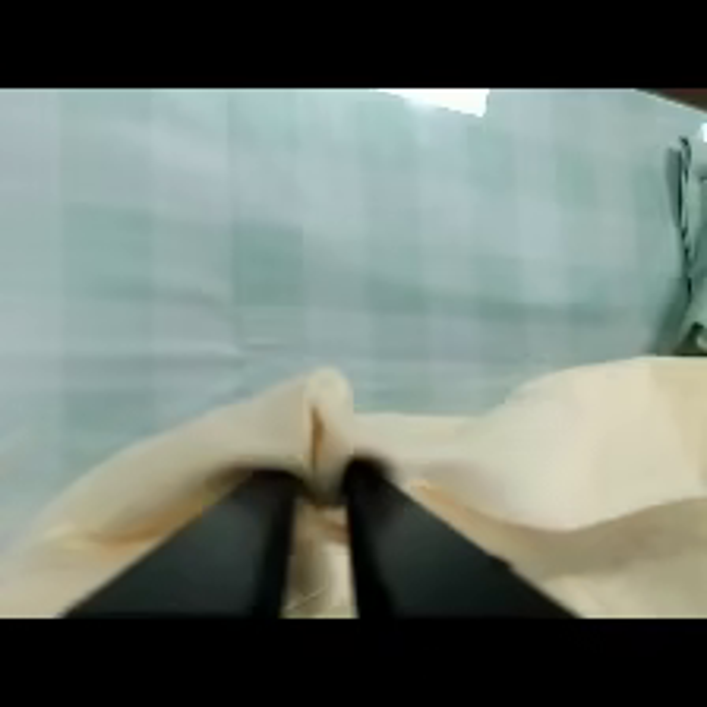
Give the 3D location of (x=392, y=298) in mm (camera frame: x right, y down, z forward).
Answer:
(33, -35, 397)

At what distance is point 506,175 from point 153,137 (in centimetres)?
21.9

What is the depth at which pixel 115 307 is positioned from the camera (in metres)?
0.318

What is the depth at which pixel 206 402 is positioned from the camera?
1.100 feet

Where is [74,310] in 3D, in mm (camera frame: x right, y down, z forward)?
(-104, -22, 309)

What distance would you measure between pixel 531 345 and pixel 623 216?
0.132m

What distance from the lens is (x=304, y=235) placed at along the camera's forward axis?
0.373 metres

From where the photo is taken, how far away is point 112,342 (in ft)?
1.037

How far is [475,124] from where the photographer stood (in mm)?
447

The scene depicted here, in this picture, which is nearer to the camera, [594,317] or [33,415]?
[33,415]

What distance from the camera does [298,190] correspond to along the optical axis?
37.4 cm

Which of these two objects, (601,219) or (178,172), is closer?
(178,172)

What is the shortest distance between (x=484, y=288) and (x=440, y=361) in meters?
0.056

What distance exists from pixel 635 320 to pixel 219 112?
1.000ft

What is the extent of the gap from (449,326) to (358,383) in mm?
70

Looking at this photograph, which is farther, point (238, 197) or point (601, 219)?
point (601, 219)

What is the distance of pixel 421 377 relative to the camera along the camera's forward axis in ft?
1.314

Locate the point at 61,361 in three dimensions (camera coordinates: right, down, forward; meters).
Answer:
(-0.108, -0.002, 0.305)

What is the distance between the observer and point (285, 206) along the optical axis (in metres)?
0.369

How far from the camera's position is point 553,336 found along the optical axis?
1.501 ft

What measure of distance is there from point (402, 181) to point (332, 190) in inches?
1.85
